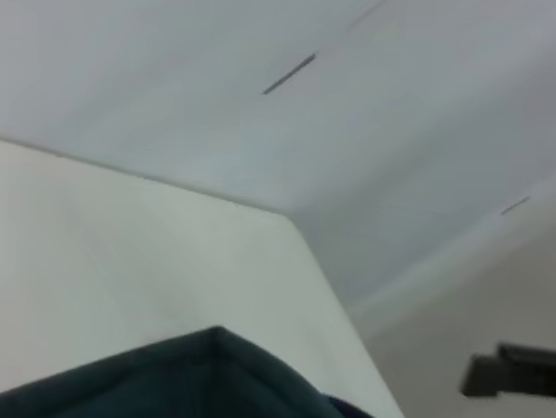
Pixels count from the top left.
- closer one (the spot at pixel (511, 417), the spot at pixel (316, 285)): spot at pixel (316, 285)
- Distance (the spot at pixel (511, 417), the spot at pixel (32, 21)) (m): 1.085
- the spot at pixel (262, 197) depth value (m): 0.867
